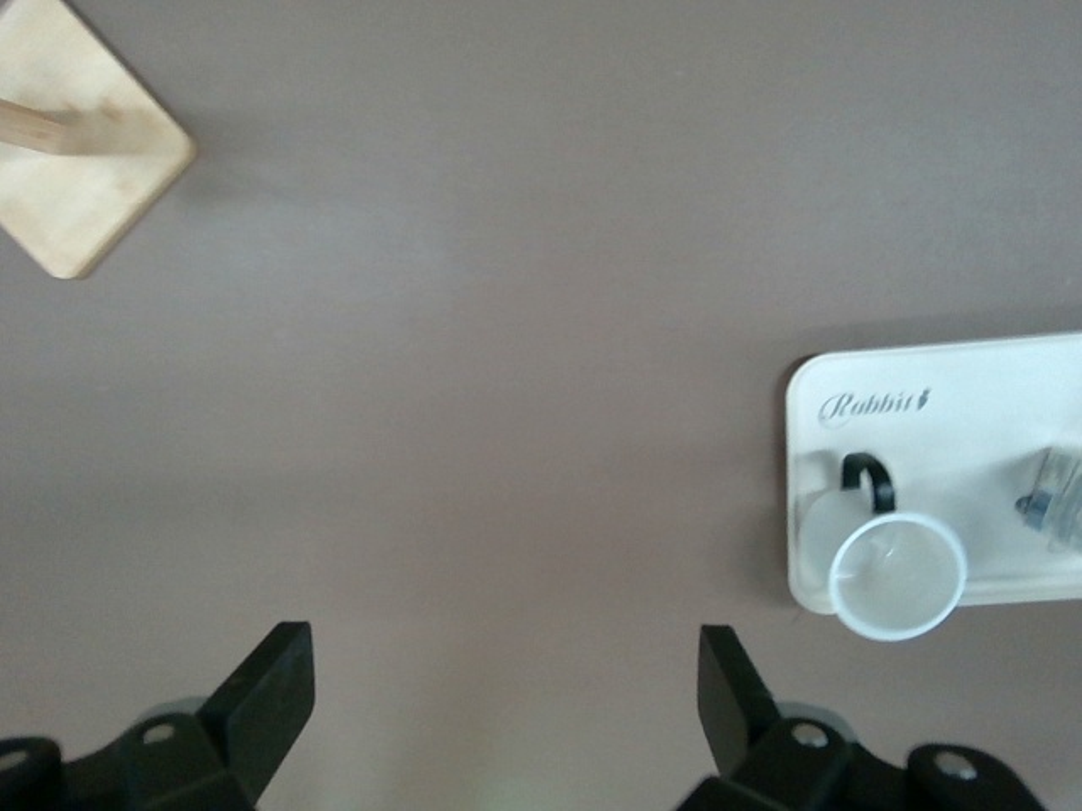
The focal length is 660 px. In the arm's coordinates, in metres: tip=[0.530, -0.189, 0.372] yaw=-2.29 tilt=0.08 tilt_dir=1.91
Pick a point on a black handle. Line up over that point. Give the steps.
Black handle: pixel (854, 463)
Where the gripper would land: (553, 413)
Gap right in the image ≈ 0.234 m
Gap up in the image ≈ -0.037 m
Image right, in the arm's axes = (cos(yaw), sin(yaw)) = (cos(-2.29), sin(-2.29)) = (-0.659, -0.752)
Image up, in the arm's axes = (-sin(yaw), cos(yaw)) = (0.752, -0.659)
Move = gap right × image right + gap up × image up = 0.234 × (-0.659, -0.752) + (-0.037) × (0.752, -0.659) = (-0.182, -0.152) m
Goal = tip + move = (0.530, -0.189) + (-0.182, -0.152) = (0.348, -0.341) m
Length of the move = √((-0.182)² + (-0.152)²) = 0.237 m
Lined up before the move (within 0.02 m)? 0.237 ≥ 0.02, so no
